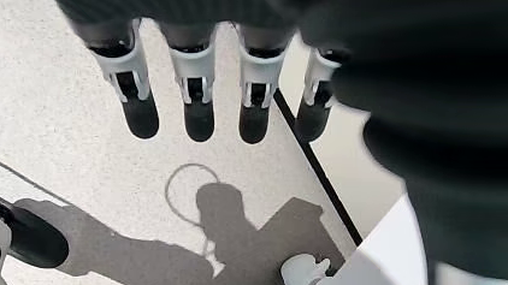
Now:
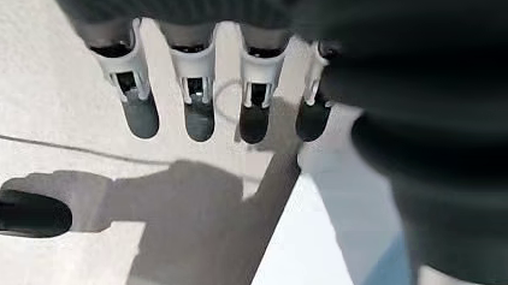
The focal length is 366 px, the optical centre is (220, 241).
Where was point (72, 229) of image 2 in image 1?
[62, 265]
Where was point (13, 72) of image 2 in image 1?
[76, 115]
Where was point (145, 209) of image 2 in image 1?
[135, 270]
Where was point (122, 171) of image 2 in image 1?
[130, 229]
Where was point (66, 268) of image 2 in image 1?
out of view
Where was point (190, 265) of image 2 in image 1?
out of view
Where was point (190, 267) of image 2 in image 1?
out of view
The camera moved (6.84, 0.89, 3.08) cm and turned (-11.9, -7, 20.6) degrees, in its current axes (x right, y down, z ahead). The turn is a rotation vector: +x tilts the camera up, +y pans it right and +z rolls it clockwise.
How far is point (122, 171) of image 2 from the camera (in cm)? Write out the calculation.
In image 1: (130, 229)
Lens distortion: small
With the camera's turn undone = (130, 229) rotated by (11.9, 7, -20.6) degrees = (162, 179)
Parallax in x = 162 − 122 = 40 px
Pixels from centre = 162 − 220 = -58 px
Depth = (focal length × move right − pixels from centre × move ahead) ÷ parallax = (366 × 6.84 − (-58) × 3.08) ÷ 40 = (2503.44 − (-178.64)) ÷ 40 = 2682.08 ÷ 40 = 67.1 cm
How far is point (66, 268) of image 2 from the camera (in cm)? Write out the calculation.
In image 1: out of view, so can't triangulate
Estimated depth ≈ 65.7 cm
